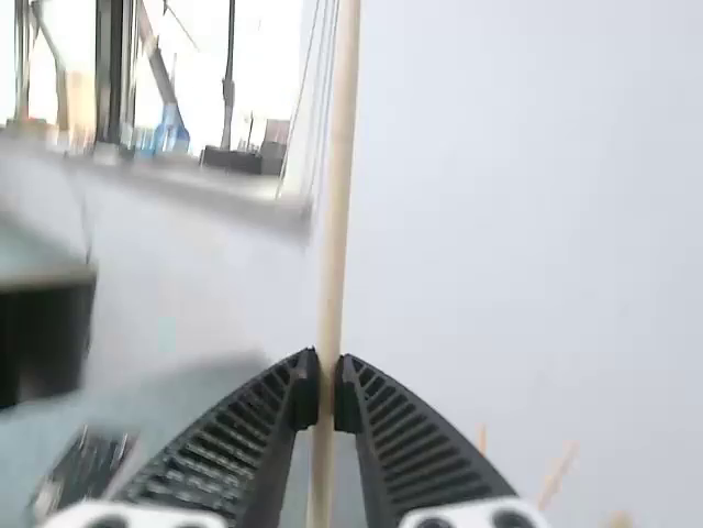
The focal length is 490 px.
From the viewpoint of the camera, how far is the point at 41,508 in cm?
43.3

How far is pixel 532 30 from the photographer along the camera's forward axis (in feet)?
1.618

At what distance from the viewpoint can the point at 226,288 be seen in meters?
0.870

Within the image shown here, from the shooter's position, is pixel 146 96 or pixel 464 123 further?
pixel 146 96

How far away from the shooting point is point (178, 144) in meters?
1.070

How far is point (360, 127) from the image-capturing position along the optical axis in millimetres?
632

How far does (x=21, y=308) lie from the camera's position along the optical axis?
1284mm

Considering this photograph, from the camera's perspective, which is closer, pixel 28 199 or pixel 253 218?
pixel 253 218

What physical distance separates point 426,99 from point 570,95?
15.9 cm

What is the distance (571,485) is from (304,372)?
500 mm

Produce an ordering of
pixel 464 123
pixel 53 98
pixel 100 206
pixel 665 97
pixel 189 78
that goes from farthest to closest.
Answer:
pixel 53 98 → pixel 100 206 → pixel 189 78 → pixel 464 123 → pixel 665 97

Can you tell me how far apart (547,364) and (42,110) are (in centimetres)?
161.1

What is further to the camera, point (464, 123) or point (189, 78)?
point (189, 78)

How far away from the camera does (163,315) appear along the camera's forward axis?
1037mm

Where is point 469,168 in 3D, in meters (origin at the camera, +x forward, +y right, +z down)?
(0.547, 0.118, -0.106)

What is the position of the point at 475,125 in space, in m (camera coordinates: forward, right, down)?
(0.538, 0.122, -0.150)

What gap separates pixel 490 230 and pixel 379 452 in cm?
47.6

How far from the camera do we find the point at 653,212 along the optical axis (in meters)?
0.444

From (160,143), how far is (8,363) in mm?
747

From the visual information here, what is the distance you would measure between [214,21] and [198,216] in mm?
376

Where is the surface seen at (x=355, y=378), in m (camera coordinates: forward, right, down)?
(0.110, -0.002, 0.025)

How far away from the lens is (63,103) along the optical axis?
140.0cm

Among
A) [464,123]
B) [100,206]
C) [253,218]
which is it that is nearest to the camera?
[464,123]
